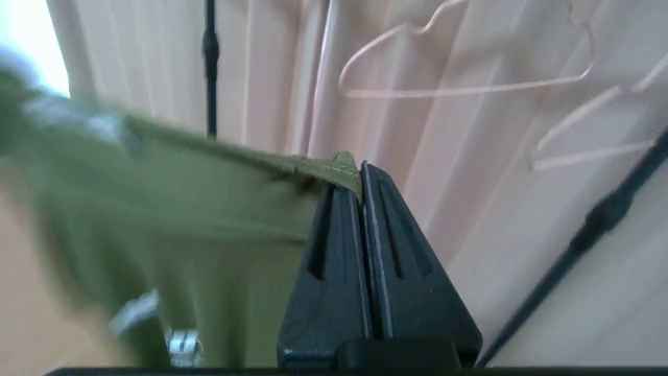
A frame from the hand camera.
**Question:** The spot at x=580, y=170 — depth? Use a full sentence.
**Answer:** Seen from the camera, the spot at x=580, y=170 lies at a depth of 66.4 centimeters.

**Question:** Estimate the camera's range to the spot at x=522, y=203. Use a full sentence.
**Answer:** The range from the camera to the spot at x=522, y=203 is 74.8 centimeters.

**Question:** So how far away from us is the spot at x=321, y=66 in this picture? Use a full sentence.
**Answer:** From the look of it, the spot at x=321, y=66 is 79.4 centimeters from the camera.

